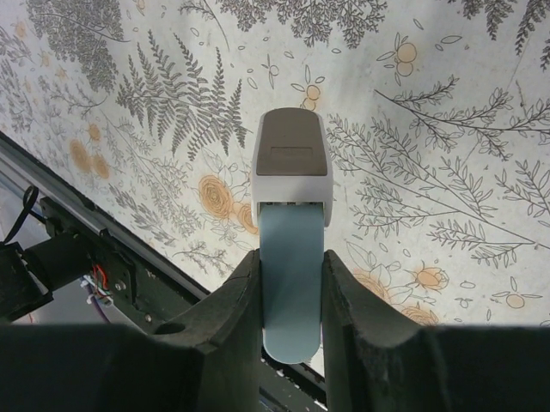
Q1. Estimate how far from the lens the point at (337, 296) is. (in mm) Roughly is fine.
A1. about 92 mm

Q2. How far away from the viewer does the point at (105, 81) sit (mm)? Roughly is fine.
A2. about 356 mm

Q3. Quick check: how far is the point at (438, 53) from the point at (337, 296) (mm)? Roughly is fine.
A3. about 148 mm

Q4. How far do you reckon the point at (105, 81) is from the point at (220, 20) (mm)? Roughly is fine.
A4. about 161 mm

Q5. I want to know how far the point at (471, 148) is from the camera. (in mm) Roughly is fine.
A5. about 186 mm

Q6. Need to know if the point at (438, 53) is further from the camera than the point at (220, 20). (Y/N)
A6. N

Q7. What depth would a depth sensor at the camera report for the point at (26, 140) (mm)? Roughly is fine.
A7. about 513 mm

